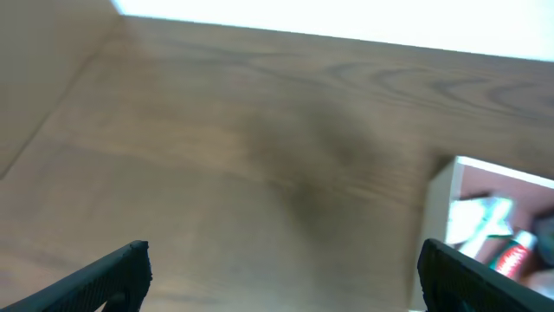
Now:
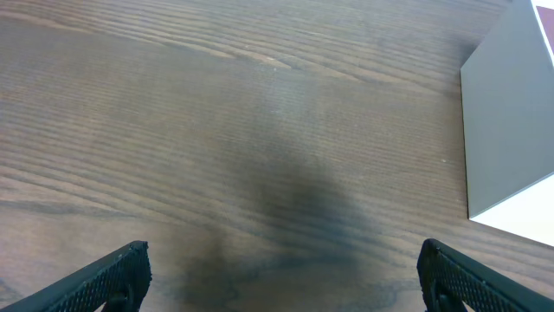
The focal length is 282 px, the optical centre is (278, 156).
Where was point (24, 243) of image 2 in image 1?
out of view
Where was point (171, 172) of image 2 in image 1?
[235, 273]
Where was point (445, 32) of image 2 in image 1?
[425, 143]
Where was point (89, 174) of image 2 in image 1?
[192, 274]
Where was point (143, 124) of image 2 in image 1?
[216, 239]
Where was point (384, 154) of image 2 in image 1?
[361, 261]
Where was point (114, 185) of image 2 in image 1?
[206, 281]
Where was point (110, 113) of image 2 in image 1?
[197, 232]
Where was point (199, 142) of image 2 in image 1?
[249, 252]
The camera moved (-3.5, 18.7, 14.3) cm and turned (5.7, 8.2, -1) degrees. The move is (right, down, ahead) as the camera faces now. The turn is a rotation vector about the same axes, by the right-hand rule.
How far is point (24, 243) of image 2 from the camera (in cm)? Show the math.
Match in image 1: out of view, so can't triangulate
Depth by eye ≈ 18.1 cm
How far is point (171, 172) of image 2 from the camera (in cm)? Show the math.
Match in image 1: (235, 273)
Lens distortion: small
With the camera's turn undone = (235, 273) rotated by (-5.7, -8.2, 1) degrees = (187, 311)
Shift in y = 311 - 172 = 139 px
Pixels from centre = 311 - 156 = 155 px
Depth = (focal length * move down - pixels from centre * move ahead) / shift = (282 * 18.7 - 155 * 14.3) / 139 = (5273.4 - 2216.5) / 139 = 3056.9 / 139 = 22.0 cm
